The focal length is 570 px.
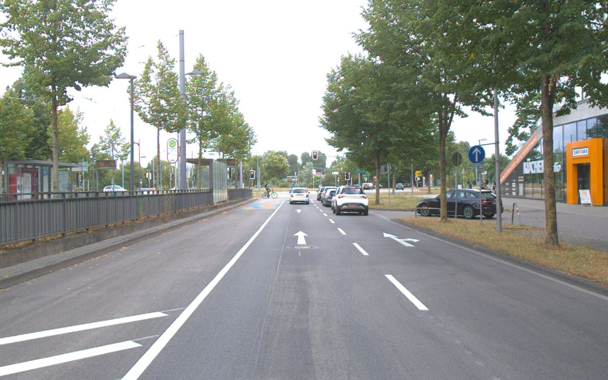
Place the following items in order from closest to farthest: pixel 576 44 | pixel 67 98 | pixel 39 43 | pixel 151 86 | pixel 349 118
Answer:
pixel 39 43 < pixel 576 44 < pixel 67 98 < pixel 151 86 < pixel 349 118

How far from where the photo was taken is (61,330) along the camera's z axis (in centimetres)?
605

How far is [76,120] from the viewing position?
138 ft

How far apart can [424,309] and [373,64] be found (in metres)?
16.5

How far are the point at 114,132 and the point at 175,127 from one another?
31555mm

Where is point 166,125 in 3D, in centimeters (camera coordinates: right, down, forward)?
(-590, -262, 2436)

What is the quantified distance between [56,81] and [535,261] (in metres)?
11.4

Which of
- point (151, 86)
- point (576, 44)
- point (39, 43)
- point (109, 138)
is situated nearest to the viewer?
point (39, 43)

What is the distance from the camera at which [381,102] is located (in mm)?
22349

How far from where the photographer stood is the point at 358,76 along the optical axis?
2369cm

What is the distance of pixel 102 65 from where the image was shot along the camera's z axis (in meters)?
14.2

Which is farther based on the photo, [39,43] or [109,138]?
[109,138]

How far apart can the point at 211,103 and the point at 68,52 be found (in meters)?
21.8

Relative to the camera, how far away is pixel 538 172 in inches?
1767

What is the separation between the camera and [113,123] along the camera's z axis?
53015 millimetres

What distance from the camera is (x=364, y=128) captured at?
42142mm

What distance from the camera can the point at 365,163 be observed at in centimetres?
5153

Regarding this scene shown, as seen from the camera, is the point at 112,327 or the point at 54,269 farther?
the point at 54,269

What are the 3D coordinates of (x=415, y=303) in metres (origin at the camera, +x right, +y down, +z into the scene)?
(1.49, 1.44, 7.58)

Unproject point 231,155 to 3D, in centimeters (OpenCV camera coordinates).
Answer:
(-674, -309, 5314)

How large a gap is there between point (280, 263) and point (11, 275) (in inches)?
191

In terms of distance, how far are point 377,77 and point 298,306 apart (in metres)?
16.7
